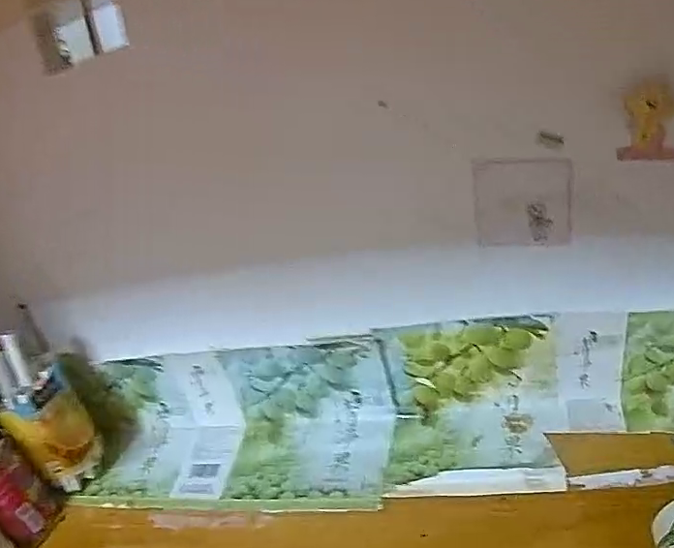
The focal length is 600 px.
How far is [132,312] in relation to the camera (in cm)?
53.7

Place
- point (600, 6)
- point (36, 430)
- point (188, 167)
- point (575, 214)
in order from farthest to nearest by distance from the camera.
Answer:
point (36, 430)
point (188, 167)
point (575, 214)
point (600, 6)

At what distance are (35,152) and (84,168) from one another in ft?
0.18

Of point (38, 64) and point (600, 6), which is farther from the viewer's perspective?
point (38, 64)

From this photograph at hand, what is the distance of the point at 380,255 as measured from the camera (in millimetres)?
461

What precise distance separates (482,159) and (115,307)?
351 millimetres

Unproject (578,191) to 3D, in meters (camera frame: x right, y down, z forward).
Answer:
(0.169, -0.065, 0.402)

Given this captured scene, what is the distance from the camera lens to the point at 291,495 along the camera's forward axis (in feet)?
1.60

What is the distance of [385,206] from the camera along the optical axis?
44.0 cm

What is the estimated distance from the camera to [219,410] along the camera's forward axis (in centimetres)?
57.8

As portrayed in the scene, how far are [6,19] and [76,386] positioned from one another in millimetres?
383

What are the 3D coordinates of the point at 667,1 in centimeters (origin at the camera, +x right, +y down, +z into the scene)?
(20.0, -19.2, 32.0)

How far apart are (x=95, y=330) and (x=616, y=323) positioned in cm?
47.9

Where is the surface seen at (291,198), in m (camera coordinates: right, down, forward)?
(-0.036, -0.057, 0.452)

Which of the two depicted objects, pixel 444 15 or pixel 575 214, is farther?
pixel 575 214

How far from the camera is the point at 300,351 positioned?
519 mm

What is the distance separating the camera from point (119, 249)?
503 mm

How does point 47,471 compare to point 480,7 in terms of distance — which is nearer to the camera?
point 480,7

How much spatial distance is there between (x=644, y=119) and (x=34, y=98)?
466 mm

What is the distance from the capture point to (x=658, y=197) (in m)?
0.39

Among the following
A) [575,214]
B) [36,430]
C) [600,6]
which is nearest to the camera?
[600,6]

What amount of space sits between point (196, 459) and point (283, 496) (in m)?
0.12

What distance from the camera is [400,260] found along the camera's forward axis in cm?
46.0
